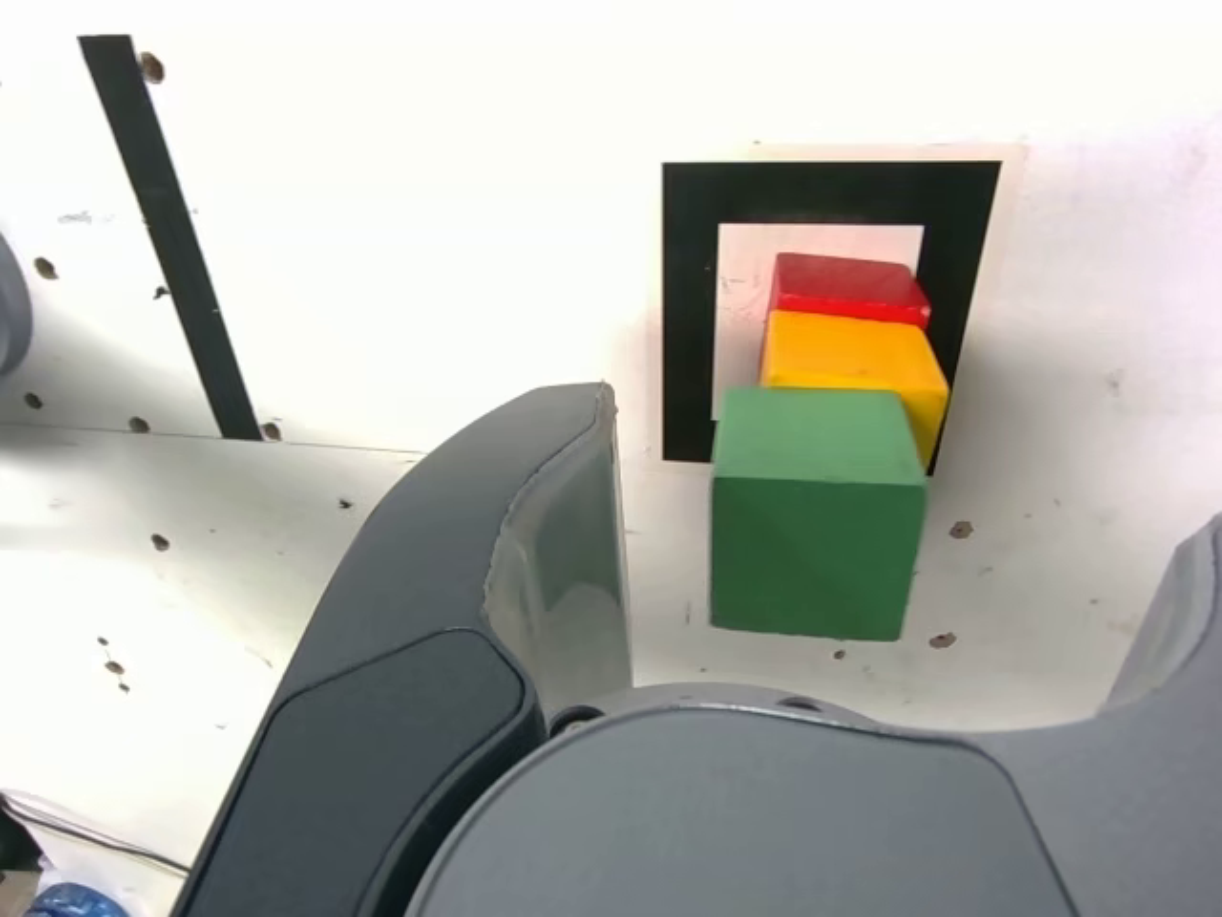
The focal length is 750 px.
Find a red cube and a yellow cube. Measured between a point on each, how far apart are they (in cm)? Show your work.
Red cube: at (825, 285), depth ≈ 21.2 cm
Yellow cube: at (812, 352), depth ≈ 18.5 cm
Difference across the image ≈ 2.6 cm
Depth difference = 21.2 − 18.5 = 2.7 cm
Straight-line distance = √(difference across the image² + depth difference²) = √(2.6² + 2.7²) = 3.7 cm
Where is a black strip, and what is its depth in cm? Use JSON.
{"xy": [117, 75], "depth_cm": 24.5}
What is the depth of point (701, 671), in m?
0.336
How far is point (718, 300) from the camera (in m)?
0.248
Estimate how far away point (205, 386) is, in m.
0.305
